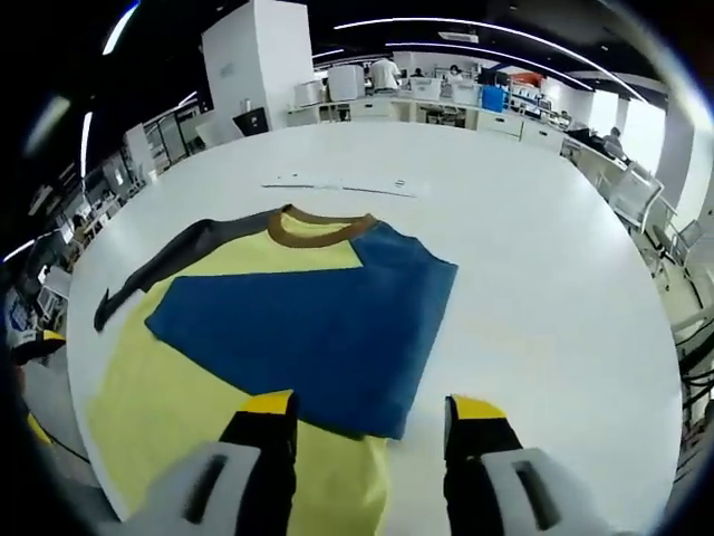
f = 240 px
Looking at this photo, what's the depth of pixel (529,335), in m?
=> 0.154m
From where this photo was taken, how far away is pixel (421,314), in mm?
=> 170mm
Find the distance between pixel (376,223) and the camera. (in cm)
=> 25.2cm
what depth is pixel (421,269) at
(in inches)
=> 7.9in
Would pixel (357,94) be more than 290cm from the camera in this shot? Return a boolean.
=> false
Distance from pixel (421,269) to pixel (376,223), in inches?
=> 3.3in
